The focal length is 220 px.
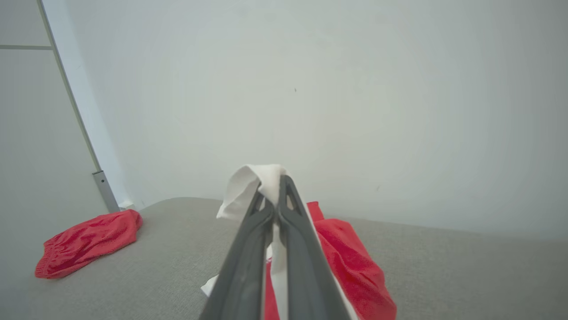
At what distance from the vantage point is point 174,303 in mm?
268

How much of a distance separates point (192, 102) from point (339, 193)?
54.4 centimetres

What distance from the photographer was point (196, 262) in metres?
0.33

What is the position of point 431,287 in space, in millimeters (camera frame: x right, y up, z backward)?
(169, -126, -244)

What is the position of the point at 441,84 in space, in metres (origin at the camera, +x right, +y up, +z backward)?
(0.308, 0.181, -0.418)

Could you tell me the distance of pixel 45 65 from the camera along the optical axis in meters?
0.78

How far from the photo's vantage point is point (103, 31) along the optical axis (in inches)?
30.31

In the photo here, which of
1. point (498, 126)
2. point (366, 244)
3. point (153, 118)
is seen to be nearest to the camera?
point (366, 244)

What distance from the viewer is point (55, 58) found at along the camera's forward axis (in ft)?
2.62

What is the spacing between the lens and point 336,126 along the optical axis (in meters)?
0.53

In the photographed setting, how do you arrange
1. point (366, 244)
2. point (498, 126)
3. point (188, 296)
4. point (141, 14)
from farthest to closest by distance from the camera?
point (141, 14)
point (498, 126)
point (366, 244)
point (188, 296)

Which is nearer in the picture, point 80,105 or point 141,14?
point 141,14

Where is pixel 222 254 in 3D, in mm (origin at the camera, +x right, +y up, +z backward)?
(-98, -123, -344)

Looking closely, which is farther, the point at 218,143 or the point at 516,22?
the point at 218,143

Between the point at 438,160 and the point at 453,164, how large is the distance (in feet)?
0.09

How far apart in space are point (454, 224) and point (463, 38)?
1.236ft

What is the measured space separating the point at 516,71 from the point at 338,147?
13.78 inches

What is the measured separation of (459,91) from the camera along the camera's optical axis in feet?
1.34

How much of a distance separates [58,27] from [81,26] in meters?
0.08

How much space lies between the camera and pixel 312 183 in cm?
60.3

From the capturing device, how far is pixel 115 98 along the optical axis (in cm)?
86.5

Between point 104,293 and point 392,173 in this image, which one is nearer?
point 104,293

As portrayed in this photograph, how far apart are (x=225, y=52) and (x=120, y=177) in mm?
832
